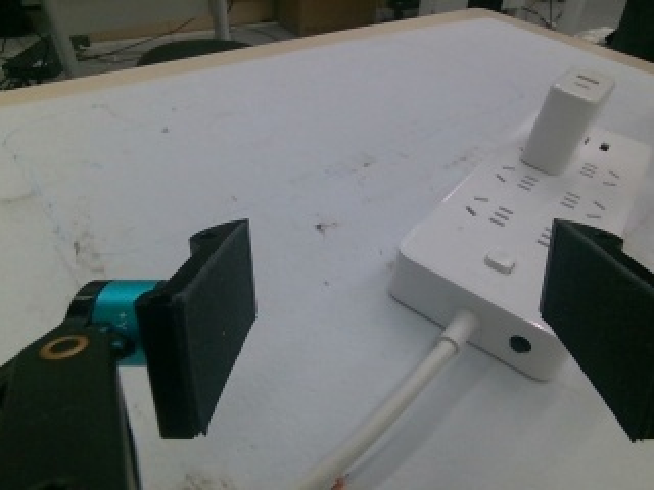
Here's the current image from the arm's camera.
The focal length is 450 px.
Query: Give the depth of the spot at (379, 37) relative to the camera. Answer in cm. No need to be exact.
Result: 53 cm.
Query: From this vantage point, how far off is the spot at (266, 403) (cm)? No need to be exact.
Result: 18 cm.
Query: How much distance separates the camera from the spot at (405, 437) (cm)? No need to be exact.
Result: 17 cm.
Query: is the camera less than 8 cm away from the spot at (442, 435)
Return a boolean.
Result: False
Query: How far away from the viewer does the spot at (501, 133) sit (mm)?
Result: 357 mm.
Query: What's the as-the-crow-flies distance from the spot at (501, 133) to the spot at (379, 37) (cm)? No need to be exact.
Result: 24 cm.
